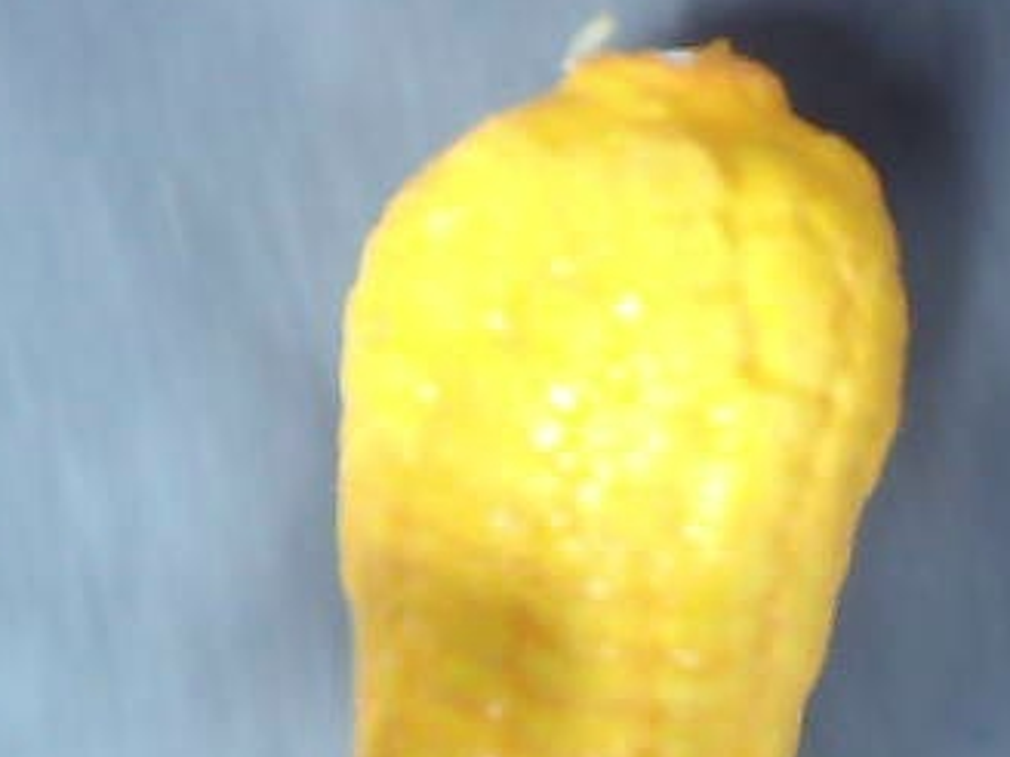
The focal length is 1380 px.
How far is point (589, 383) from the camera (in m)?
0.091
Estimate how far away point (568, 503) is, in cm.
9.3
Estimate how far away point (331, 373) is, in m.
0.137
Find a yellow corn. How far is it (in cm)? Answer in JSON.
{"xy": [629, 312], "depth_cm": 9.0}
